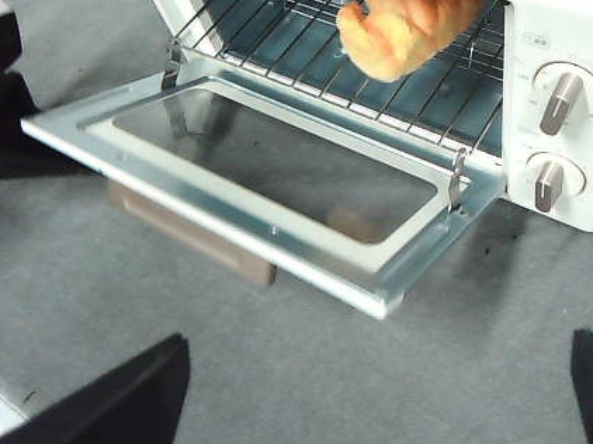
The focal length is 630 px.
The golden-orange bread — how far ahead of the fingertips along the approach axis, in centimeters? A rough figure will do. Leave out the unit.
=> 28
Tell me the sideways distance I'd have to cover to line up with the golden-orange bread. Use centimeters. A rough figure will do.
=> 2 right
